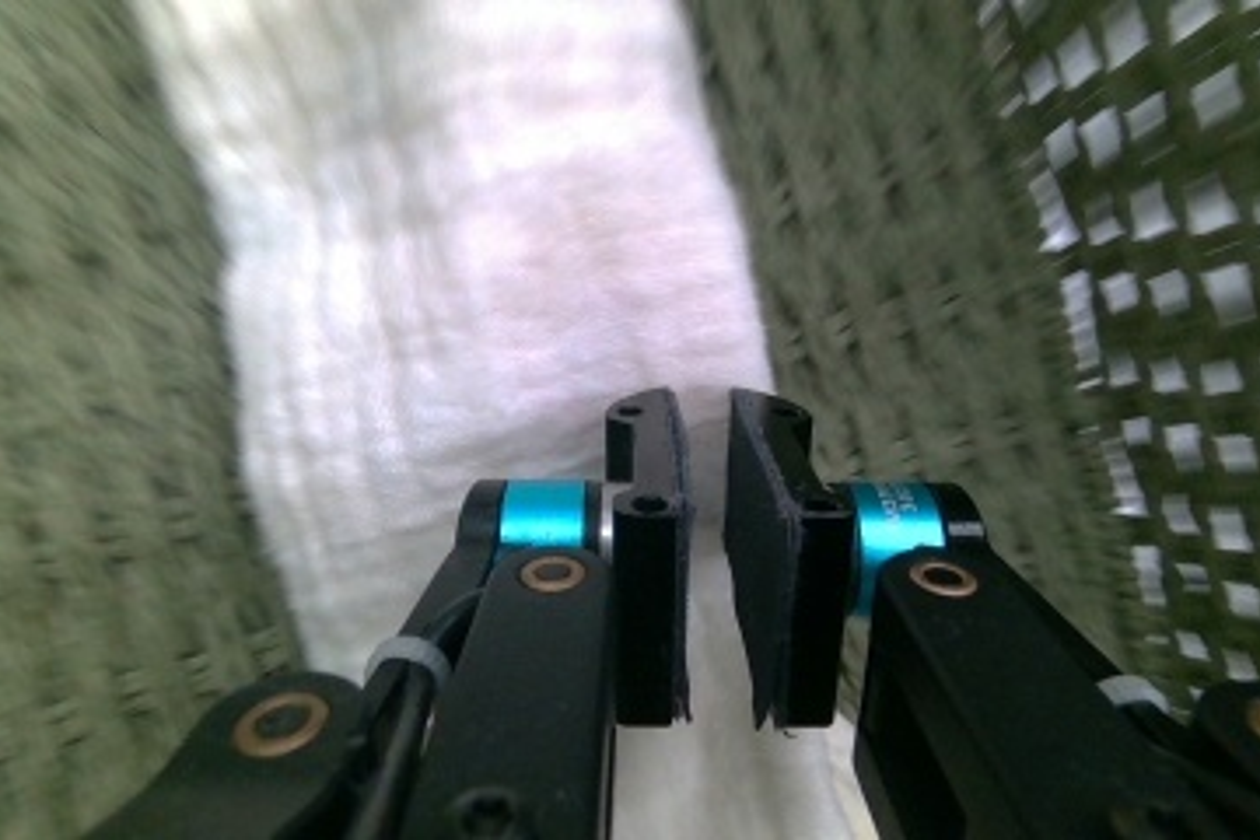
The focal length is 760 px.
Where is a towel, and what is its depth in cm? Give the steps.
Pixel: (463, 278)
Edge pixels: (245, 478), (764, 357)
Apparent size = sqrt((764 - 245)^2 + (478 - 357)^2) = 533 px
Real size: about 8.9 cm
Depth = focal length * real size / apparent size = 760 * 8.9 / 533 = 12.7 cm
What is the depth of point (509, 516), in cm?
8.3
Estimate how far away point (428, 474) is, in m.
0.127
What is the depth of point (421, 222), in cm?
12.5
